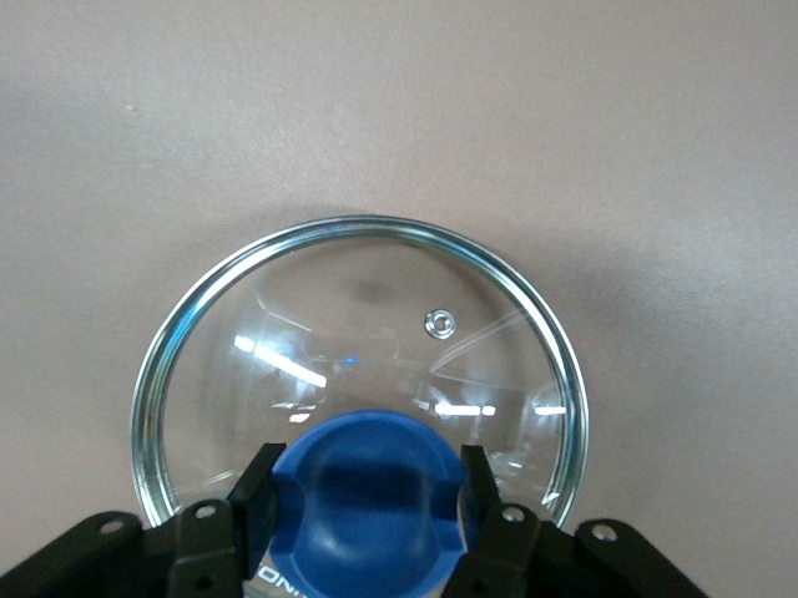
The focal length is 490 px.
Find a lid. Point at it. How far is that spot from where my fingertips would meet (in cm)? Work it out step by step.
Where the fingertips would meet: at (372, 486), depth ≈ 16.4 cm
Lid: at (337, 317), depth ≈ 19.2 cm
Ahead = object depth - fingertip depth = 19.2 - 16.4 = 2.8 cm
Right of the fingertips ≈ -1.6 cm
Down from the fingertips ≈ -5.7 cm
Total distance = √(ahead² + right² + down²) = √(2.8² + (-1.6)² + (-5.7)²) = 6.5 cm
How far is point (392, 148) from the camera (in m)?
0.193
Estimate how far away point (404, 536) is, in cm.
13.7
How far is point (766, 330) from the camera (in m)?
0.207
